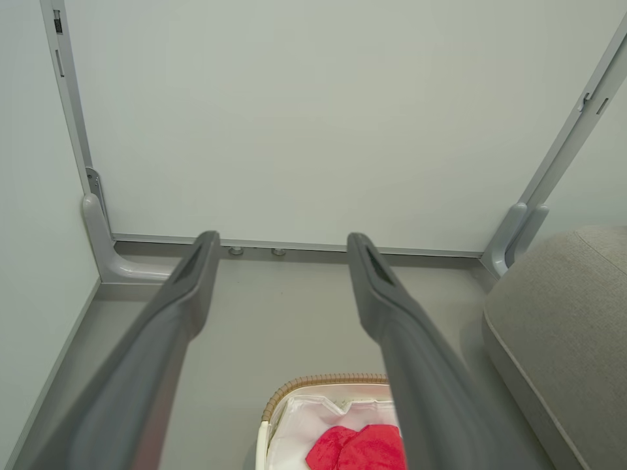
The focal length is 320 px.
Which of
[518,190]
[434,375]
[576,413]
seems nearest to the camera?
[434,375]

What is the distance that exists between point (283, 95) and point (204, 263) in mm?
546

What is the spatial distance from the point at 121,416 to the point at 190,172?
62.4 cm

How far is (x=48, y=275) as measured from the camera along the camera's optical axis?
1.290 feet

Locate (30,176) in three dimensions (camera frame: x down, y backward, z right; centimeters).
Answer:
(-7.1, -33.8, -34.4)

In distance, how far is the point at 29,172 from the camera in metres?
0.333

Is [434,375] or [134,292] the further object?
[134,292]

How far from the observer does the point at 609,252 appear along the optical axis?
49.9 cm

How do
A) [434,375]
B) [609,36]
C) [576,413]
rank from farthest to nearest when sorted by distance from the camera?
[609,36]
[576,413]
[434,375]

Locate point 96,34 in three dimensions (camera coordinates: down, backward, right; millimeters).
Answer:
(-318, -441, -340)

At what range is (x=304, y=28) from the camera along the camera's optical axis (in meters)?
0.504

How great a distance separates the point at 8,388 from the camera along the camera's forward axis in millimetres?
324

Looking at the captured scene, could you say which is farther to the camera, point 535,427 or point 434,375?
point 535,427

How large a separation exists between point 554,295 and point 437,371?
57.8 cm

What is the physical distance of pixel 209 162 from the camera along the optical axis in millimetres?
610

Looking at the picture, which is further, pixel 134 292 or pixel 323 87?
pixel 134 292

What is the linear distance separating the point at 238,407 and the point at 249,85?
0.558 meters

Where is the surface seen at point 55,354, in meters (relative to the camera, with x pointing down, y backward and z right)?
(0.180, -0.423, -0.381)

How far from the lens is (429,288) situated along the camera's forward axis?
0.867 m

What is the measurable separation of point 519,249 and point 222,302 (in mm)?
792

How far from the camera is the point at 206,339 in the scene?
0.611m

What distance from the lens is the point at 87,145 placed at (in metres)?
0.537

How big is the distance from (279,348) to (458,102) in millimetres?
598
